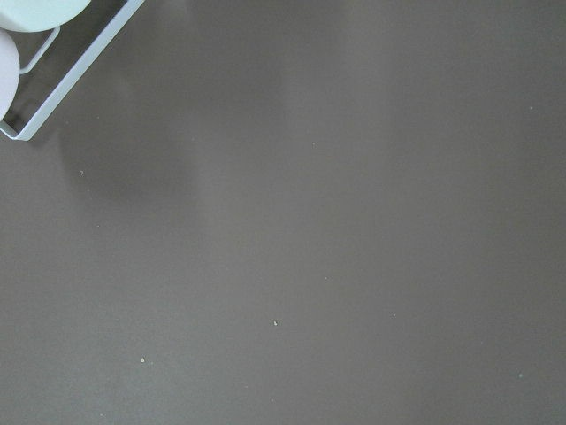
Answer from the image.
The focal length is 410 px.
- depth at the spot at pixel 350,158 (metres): 0.30
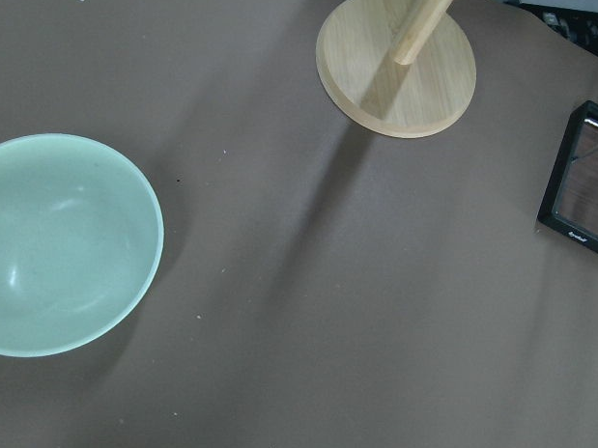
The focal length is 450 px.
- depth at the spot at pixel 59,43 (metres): 0.36
